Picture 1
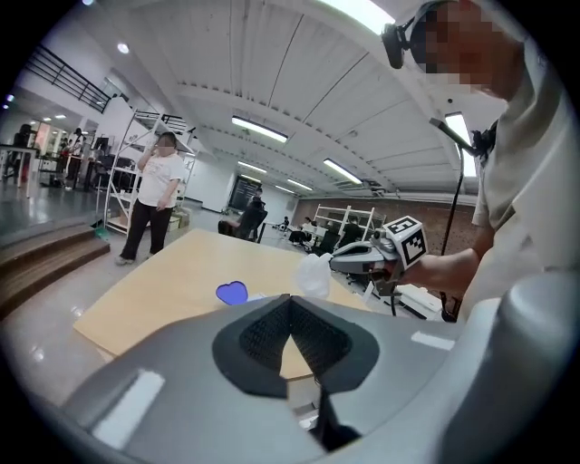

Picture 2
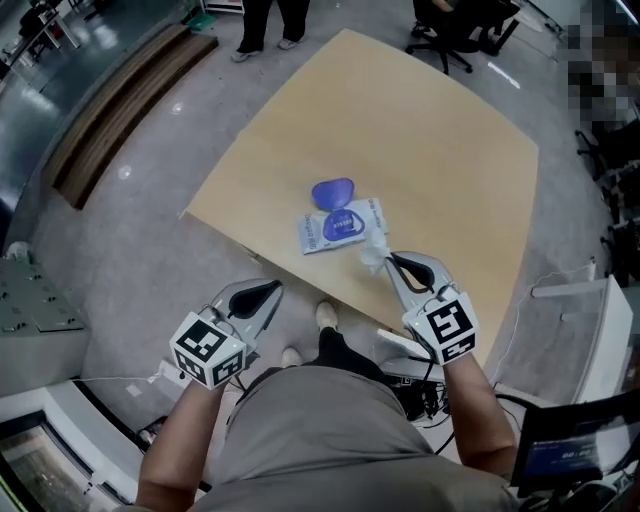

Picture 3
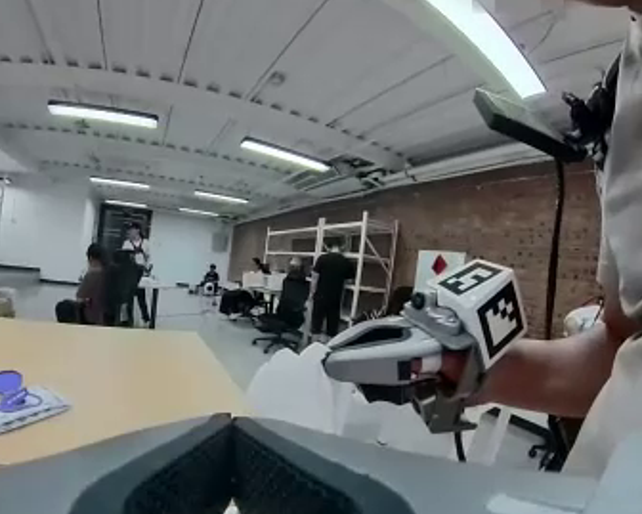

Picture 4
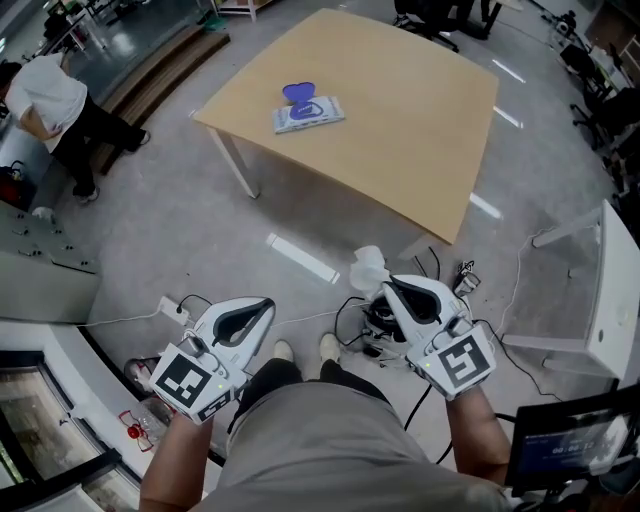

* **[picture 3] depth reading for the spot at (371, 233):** 4.62 m.
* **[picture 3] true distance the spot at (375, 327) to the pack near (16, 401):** 0.72 m.
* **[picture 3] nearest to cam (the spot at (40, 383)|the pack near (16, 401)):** The pack near (16, 401).
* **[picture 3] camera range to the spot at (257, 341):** 4.07 m.
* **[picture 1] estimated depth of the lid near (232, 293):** 0.37 m.
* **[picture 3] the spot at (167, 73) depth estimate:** 2.33 m.
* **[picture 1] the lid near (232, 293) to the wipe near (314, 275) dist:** 0.27 m.
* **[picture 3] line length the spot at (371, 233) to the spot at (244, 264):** 2.70 m.
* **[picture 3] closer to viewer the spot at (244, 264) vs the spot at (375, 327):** The spot at (375, 327).
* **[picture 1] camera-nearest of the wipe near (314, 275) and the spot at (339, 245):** The wipe near (314, 275).
